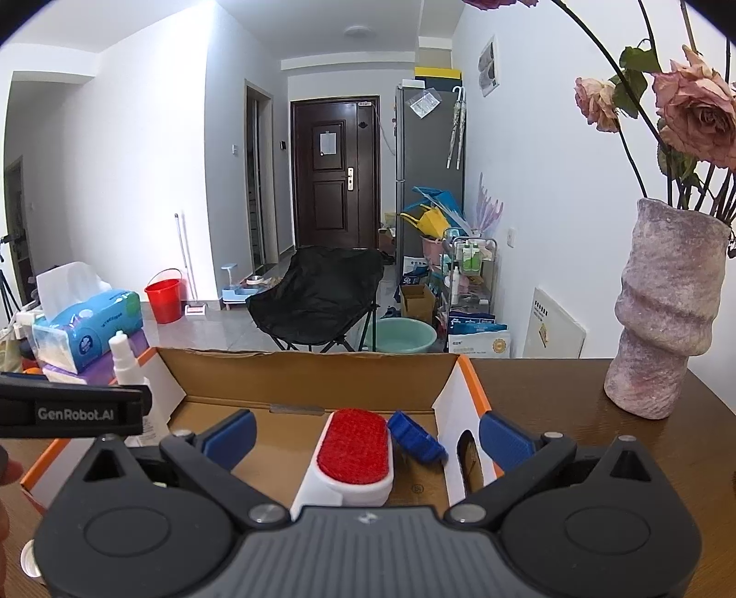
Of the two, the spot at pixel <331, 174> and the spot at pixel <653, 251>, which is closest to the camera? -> The spot at pixel <653, 251>.
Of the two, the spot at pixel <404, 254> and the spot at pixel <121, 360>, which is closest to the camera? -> The spot at pixel <121, 360>.
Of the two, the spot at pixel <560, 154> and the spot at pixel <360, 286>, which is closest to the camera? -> The spot at pixel <560, 154>.
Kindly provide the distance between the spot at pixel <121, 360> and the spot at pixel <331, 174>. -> 4.52 meters.
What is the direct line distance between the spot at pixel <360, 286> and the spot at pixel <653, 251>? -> 1.34 meters.
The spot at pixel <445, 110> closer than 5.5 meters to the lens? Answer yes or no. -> Yes.
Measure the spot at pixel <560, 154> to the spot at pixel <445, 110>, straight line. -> 1.78 meters.
